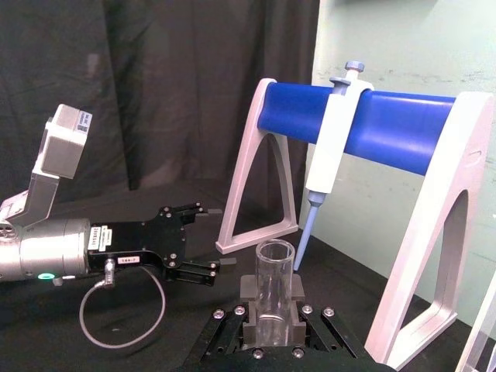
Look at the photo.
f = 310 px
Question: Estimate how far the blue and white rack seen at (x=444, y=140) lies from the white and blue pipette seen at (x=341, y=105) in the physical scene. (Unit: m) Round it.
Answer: 0.10 meters

